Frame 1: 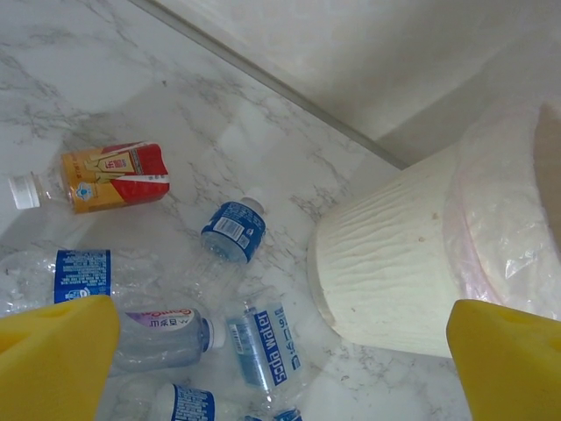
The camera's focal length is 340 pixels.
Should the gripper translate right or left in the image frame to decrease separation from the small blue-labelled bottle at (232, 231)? left
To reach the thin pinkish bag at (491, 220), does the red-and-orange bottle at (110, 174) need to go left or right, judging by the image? right
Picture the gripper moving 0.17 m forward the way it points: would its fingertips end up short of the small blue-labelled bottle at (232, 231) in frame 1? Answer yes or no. Yes.
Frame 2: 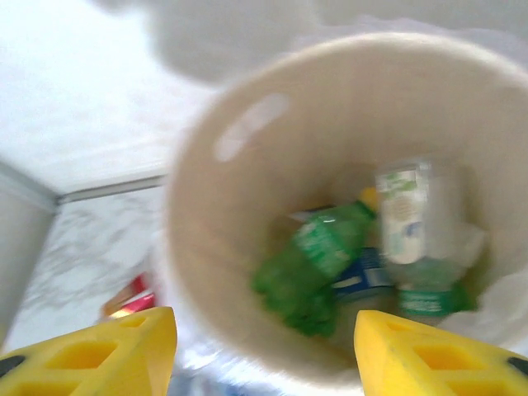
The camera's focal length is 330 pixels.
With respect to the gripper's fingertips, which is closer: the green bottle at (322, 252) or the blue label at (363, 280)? green bottle
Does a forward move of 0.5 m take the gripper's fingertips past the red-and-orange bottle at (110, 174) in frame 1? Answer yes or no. Yes.
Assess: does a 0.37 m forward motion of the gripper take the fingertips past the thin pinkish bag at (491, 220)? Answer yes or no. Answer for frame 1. Yes.
